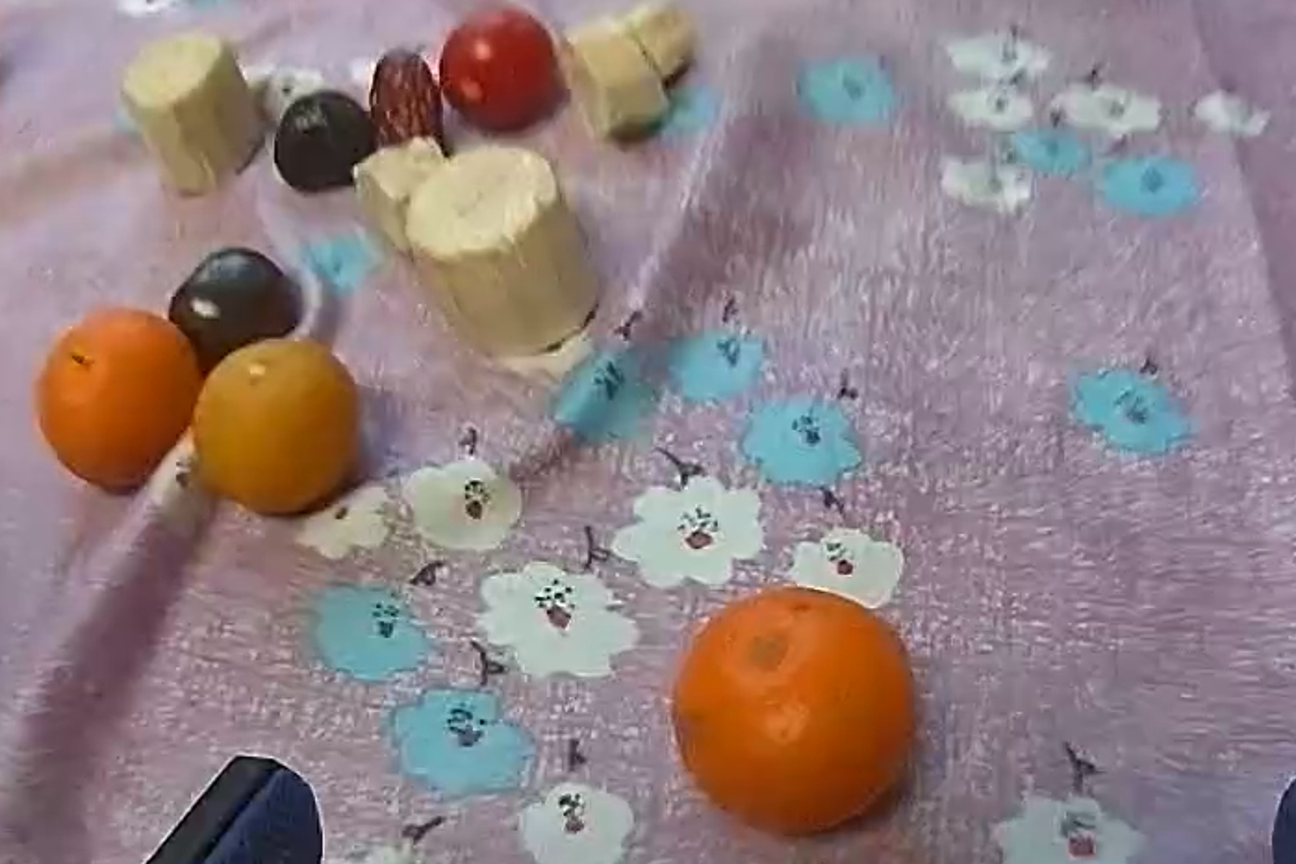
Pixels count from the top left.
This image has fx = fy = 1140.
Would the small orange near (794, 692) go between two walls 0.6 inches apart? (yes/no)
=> no
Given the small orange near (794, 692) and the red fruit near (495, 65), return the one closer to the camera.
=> small orange
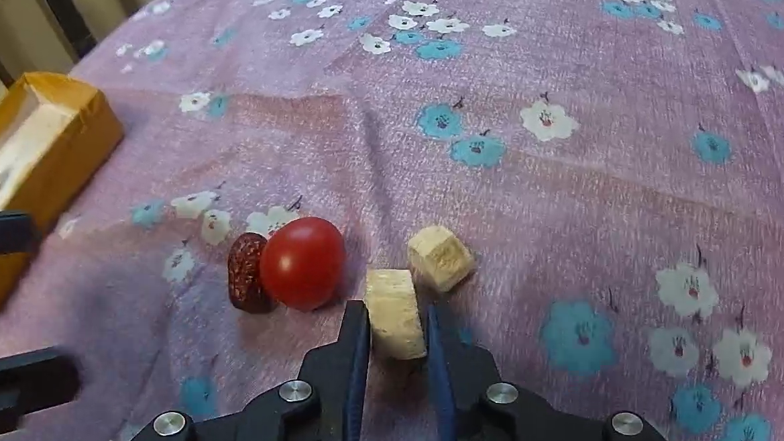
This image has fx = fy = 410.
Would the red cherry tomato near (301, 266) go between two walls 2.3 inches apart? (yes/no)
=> yes
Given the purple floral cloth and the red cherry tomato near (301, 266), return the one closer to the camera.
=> red cherry tomato
